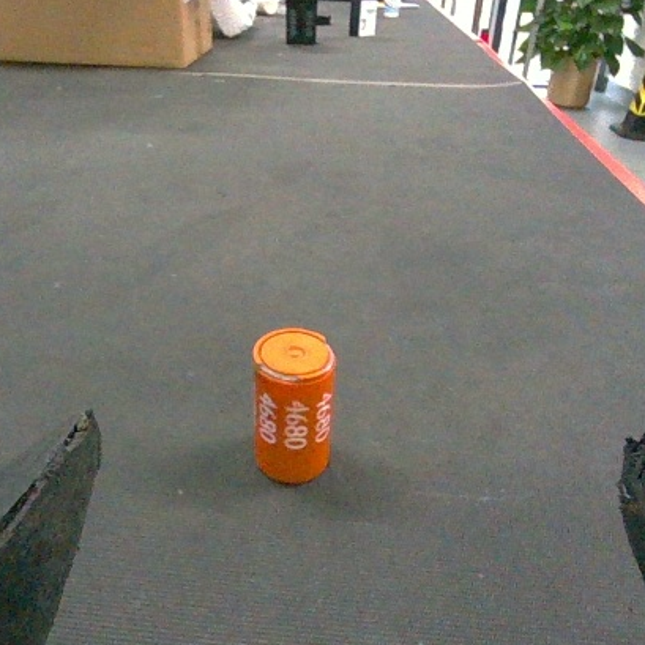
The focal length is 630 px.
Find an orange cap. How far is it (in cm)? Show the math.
Pixel: (295, 404)
Edge pixels: (294, 328), (294, 484)
Size in the image = 484 - 328 = 156 px
Actual size ~ 9.1 cm
Distance = focal length * actual size / size in the image = 630 * 9.1 / 156 = 36.8 cm
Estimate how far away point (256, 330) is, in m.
0.51
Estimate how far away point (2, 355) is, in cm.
47.2
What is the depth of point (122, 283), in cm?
57.2
